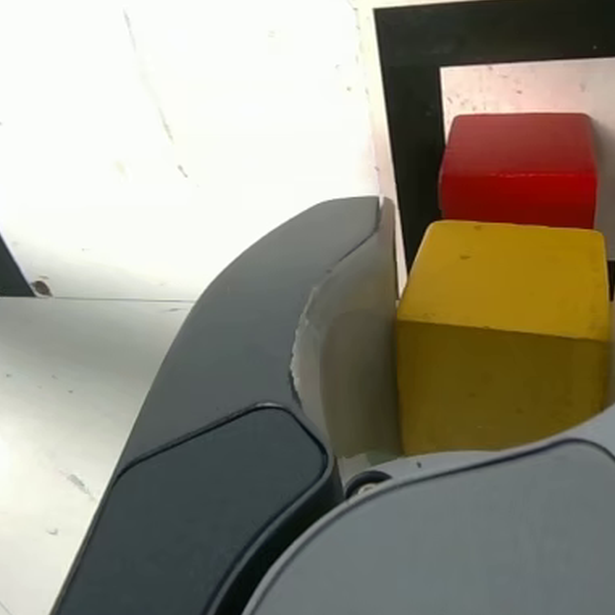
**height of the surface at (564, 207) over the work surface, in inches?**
Measured up from the work surface, the surface at (564, 207) is at 1.7 in.

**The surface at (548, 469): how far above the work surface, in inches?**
The surface at (548, 469) is 5.8 in above the work surface.

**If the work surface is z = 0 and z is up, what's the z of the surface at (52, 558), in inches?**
Relative to the work surface, the height of the surface at (52, 558) is 0.0 in.

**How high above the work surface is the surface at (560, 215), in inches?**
The surface at (560, 215) is 1.7 in above the work surface.

